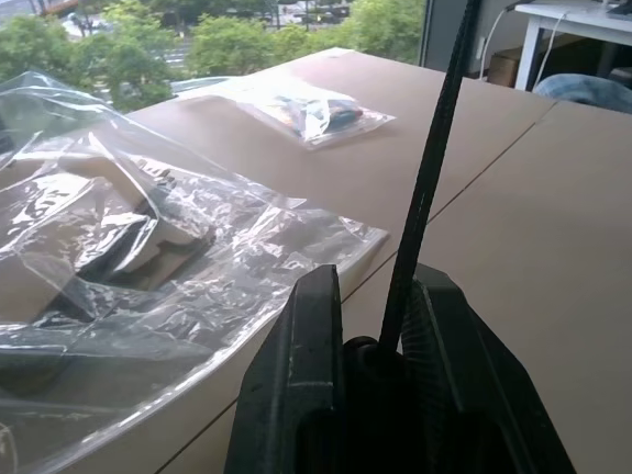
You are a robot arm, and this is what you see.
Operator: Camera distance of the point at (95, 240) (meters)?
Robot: About 0.282 m
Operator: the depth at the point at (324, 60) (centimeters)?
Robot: About 76.2 cm
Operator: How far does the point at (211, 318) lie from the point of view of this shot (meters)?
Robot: About 0.251 m
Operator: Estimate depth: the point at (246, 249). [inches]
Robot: About 12.1 in
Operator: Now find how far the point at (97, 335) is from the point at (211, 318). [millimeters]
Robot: About 59 mm
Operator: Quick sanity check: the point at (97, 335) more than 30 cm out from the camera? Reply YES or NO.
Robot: NO
